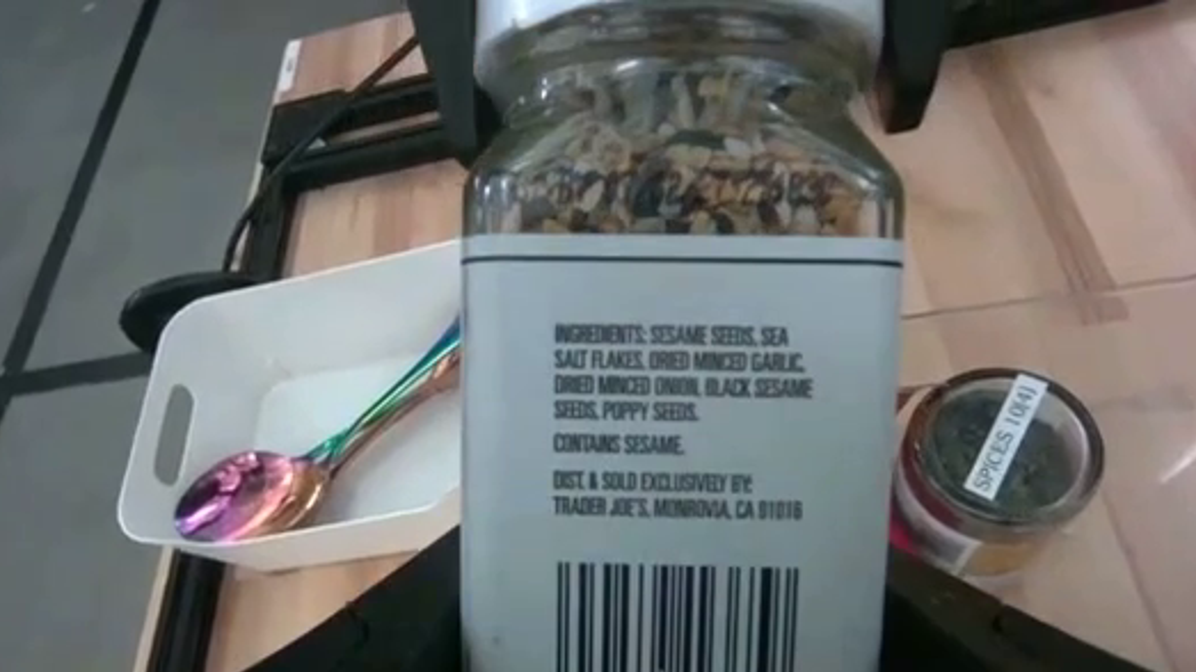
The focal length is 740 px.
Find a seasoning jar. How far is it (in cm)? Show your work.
Pixel: (998, 476)
Edge pixels: (916, 540), (1066, 389)
Size in the image = sqrt((1066 - 916)^2 + (540 - 389)^2) = 213 px
Actual size: about 6.9 cm
Distance from the camera = focal length * actual size / size in the image = 740 * 6.9 / 213 = 24.0 cm
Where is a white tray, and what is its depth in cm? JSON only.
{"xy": [280, 355], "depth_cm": 44.1}
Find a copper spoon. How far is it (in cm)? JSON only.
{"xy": [254, 494], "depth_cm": 37.9}
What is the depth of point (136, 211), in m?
2.054
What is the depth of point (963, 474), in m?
0.236
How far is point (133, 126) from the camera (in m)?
2.254
